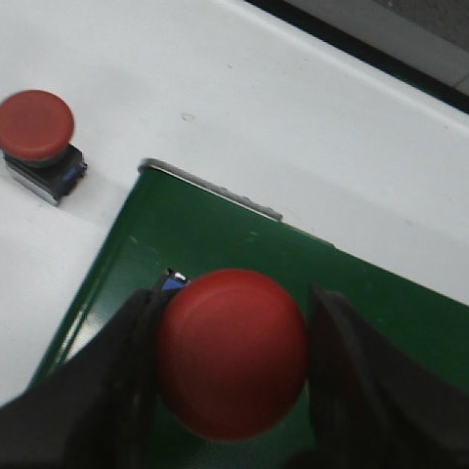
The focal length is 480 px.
Width of the red button please. Answer in cm. Answer: 3.5cm
I'm trying to tell which is farther from the camera, the green belt or the red button. Answer: The green belt
